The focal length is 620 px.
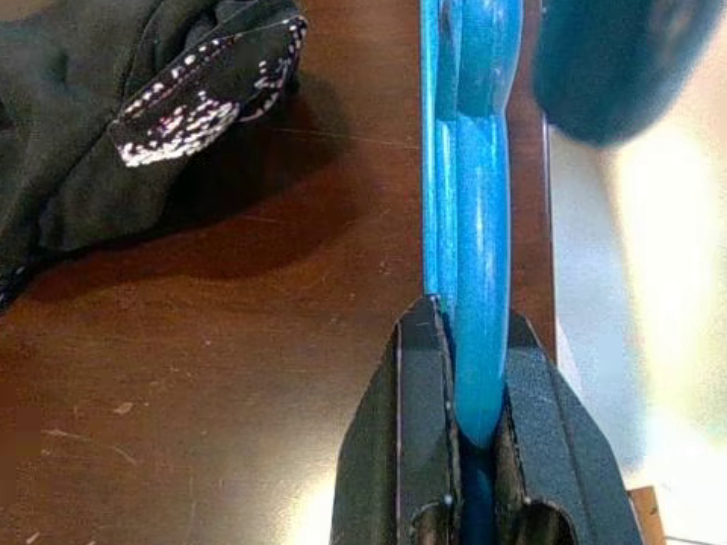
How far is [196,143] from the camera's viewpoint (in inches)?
8.39

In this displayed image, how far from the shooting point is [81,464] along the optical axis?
0.205 m

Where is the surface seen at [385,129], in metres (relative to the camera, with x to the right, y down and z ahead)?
(0.010, -0.069, 0.291)

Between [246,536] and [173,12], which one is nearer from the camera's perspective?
[246,536]

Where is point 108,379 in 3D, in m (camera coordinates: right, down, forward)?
(-0.089, 0.037, 0.224)

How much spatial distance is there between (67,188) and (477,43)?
0.662 ft

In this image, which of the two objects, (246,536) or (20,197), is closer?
(246,536)

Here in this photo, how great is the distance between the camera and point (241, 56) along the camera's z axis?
208 mm

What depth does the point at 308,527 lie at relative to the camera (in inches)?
7.11

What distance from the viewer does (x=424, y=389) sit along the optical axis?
78mm

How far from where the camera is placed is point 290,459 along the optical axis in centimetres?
19.4

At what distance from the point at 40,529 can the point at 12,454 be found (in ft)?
0.099

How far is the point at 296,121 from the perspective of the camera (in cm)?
30.5

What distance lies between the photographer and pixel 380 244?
243 mm

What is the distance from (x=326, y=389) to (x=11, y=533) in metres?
0.100

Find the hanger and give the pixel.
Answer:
(473, 177)

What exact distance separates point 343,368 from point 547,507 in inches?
5.82
